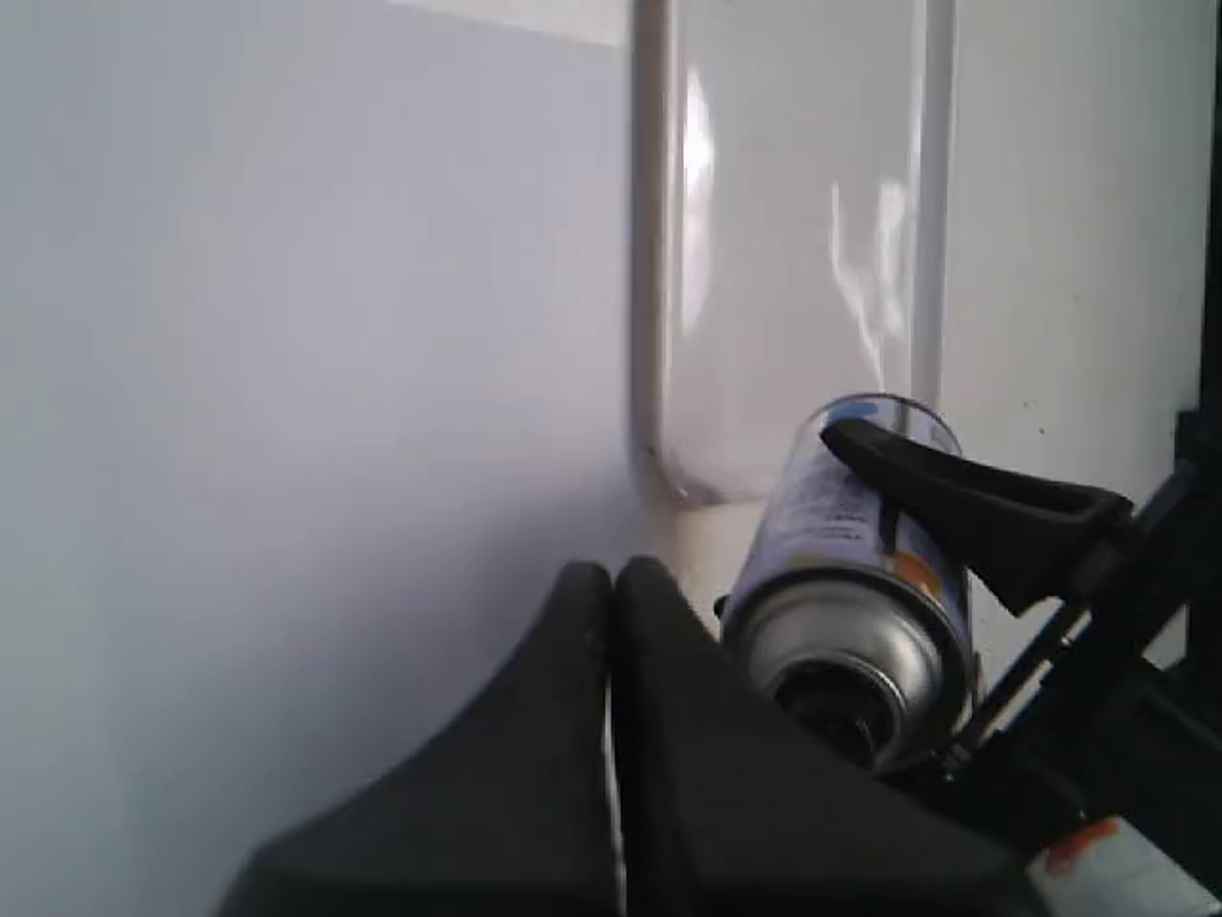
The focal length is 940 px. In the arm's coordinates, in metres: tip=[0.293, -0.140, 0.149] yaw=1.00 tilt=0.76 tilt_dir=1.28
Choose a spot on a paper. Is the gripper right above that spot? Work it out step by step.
Paper: pixel (287, 383)
Spot straight below the gripper: (173, 458)
Gap right in the picture ≈ 0.031 m
Gap up in the picture ≈ 0.017 m
Picture right, in the arm's axes = (cos(yaw), sin(yaw)) = (cos(1.00), sin(1.00)) = (0.540, 0.841)
Picture up, in the arm's axes = (-sin(yaw), cos(yaw)) = (-0.841, 0.540)
Move = gap right × picture right + gap up × picture up = 0.031 × (0.540, 0.841) + 0.017 × (-0.841, 0.540) = (0.002, 0.035) m
New position = tip + move = (0.293, -0.140) + (0.002, 0.035) = (0.295, -0.105) m
Length of the move = √(0.002² + 0.035²) = 0.035 m
Lined up (within 0.02 m)? 0.035 ≥ 0.02, so no
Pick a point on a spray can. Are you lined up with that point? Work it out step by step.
Spray can: pixel (854, 574)
Spot straight below the gripper: (173, 458)
Gap right in the picture ≈ 0.100 m
Gap up in the picture ≈ -0.018 m
Picture right, in the arm's axes = (cos(yaw), sin(yaw)) = (cos(1.00), sin(1.00)) = (0.540, 0.841)
Picture up, in the arm's axes = (-sin(yaw), cos(yaw)) = (-0.841, 0.540)
Move = gap right × picture right + gap up × picture up = 0.100 × (0.540, 0.841) + (-0.018) × (-0.841, 0.540) = (0.069, 0.074) m
New position = tip + move = (0.293, -0.140) + (0.069, 0.074) = (0.362, -0.066) m
Length of the move = √(0.069² + 0.074²) = 0.101 m
Lined up (within 0.02 m)? 0.101 ≥ 0.02, so no
